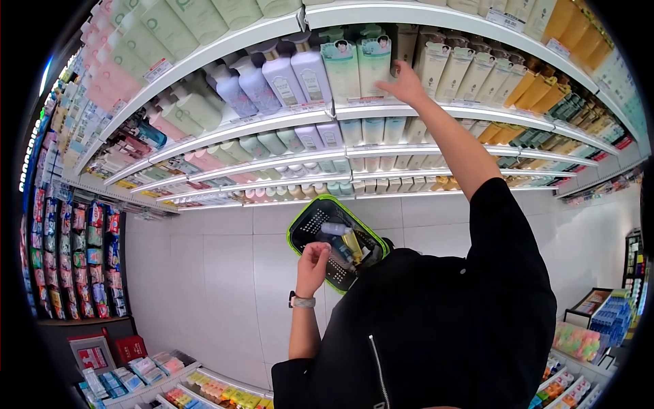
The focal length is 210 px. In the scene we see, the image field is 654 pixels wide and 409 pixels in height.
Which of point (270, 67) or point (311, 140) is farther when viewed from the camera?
point (311, 140)

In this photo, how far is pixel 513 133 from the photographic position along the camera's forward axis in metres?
0.600

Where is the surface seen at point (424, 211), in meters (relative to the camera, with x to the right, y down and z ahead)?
(0.595, 0.024, 1.340)

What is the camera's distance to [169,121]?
48.0 centimetres

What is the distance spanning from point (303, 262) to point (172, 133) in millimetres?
650

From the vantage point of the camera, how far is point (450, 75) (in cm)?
39.6

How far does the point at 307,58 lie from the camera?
0.383 m

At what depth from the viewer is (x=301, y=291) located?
0.466 metres

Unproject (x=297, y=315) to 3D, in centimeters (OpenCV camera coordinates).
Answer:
(-9.3, 25.4, 44.5)

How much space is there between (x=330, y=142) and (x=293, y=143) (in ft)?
0.465

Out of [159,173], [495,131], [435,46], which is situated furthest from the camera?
[159,173]

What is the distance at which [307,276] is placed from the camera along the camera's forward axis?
0.477 meters

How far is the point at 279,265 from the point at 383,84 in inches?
61.48

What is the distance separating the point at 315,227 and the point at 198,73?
3.604ft

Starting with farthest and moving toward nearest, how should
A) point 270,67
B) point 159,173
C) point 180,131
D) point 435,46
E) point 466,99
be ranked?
point 159,173 > point 180,131 > point 466,99 > point 270,67 > point 435,46

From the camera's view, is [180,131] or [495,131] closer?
[180,131]

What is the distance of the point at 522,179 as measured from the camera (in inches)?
41.07

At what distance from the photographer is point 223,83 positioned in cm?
42.9

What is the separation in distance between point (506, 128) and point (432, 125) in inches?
21.09

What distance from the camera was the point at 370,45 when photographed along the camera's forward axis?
0.342 meters

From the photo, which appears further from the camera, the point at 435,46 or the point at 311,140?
the point at 311,140

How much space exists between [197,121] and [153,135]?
268 millimetres

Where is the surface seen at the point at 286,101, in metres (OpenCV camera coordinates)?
(-0.139, -0.295, 0.516)
